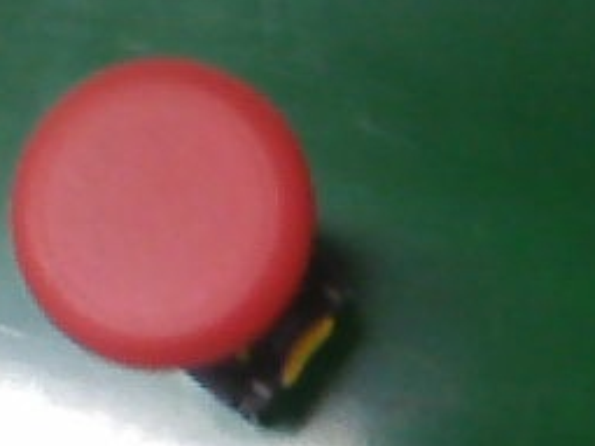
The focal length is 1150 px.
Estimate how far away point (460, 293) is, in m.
0.212
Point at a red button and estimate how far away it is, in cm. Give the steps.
Pixel: (164, 218)
Opposite edges: (163, 59), (163, 365)
Size in pixels = 365 - 59 = 306 px
Real size ≈ 3.7 cm
Distance from the camera = focal length × real size / size in pixels = 1150 × 3.7 / 306 = 13.9 cm
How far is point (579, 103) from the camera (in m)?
0.215
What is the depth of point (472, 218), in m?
0.213
